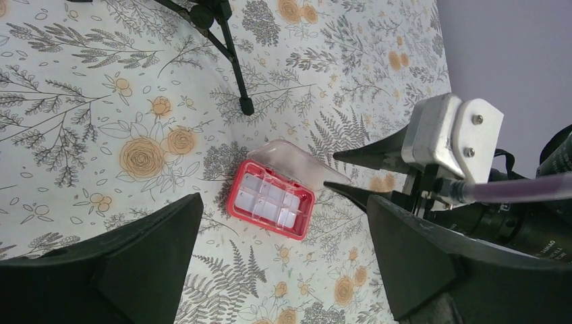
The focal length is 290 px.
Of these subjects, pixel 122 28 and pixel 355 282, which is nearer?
pixel 122 28

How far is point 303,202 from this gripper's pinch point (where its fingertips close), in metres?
0.23

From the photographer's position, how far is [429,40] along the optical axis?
67.2 cm

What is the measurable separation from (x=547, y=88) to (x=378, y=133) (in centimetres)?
42.3

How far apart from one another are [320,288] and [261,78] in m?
0.29

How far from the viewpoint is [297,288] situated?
1.218 ft

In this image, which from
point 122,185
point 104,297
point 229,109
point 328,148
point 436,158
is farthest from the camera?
point 328,148

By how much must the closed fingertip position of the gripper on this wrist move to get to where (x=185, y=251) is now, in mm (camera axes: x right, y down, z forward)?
(-42, 18, -25)

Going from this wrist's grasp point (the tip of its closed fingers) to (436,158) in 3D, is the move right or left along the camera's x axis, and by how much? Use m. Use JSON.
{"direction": "right", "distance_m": 0.082}

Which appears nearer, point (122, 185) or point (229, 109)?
point (122, 185)

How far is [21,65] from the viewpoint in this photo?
8.96 inches

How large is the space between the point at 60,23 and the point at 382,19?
0.52m

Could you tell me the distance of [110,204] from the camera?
0.838 feet

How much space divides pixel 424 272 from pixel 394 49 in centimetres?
57.9

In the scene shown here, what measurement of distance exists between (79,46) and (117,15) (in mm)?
48

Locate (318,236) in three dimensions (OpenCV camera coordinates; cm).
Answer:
(4.2, 9.9, 40.2)

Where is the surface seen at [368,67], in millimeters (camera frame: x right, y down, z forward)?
(144, -172, 513)

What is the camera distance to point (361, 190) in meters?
0.27

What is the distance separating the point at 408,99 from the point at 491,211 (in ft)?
1.38

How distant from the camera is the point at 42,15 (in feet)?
0.78

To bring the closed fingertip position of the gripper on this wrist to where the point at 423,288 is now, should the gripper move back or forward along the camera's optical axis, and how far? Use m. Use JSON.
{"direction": "back", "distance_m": 0.062}

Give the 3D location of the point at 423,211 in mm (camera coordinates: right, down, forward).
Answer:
(98, 34, 209)

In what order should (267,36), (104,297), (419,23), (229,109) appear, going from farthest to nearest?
(419,23) → (267,36) → (229,109) → (104,297)

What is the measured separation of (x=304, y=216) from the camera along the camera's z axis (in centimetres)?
37.3

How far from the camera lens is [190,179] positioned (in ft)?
0.99

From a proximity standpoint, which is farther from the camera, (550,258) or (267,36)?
(267,36)

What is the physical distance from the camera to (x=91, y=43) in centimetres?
25.8
